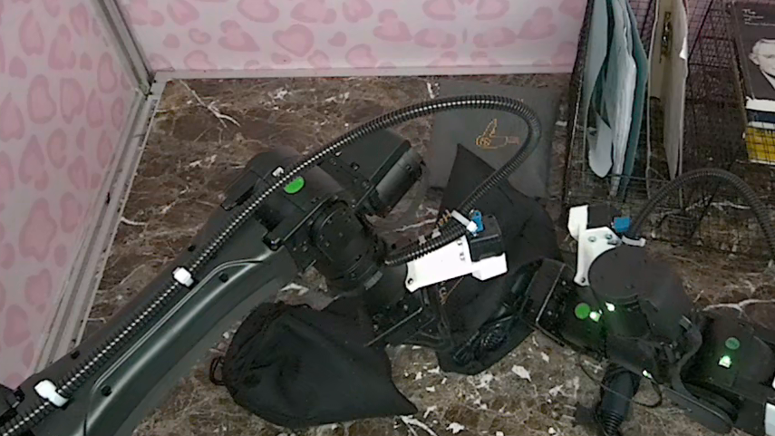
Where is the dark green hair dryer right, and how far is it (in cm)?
(606, 413), 83.2 cm
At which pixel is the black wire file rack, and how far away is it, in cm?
(743, 95), 89.4 cm
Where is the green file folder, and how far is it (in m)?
(618, 121), 0.919 m
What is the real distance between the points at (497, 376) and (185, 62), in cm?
80.2
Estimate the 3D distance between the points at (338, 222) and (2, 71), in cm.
66.2
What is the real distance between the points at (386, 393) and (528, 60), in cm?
67.5
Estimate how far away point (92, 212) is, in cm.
111.3
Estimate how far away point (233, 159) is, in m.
1.118
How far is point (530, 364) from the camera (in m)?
0.895
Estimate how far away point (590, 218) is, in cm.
70.7
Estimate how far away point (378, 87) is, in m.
1.223
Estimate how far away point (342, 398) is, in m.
0.806
